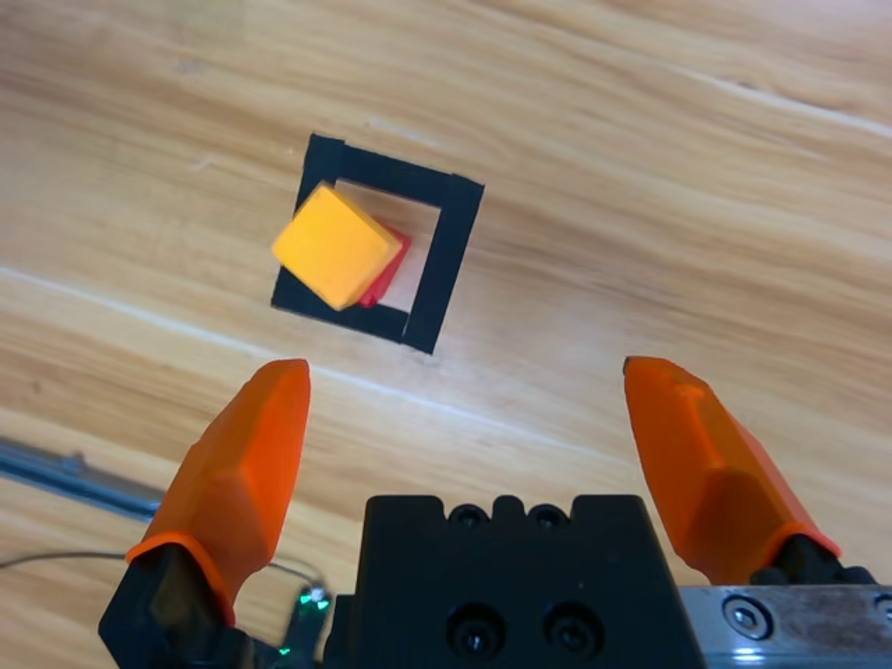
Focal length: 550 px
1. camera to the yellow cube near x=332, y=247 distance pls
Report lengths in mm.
It's 239 millimetres away.
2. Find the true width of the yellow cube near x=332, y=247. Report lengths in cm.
Around 4.3 centimetres, I'd say.
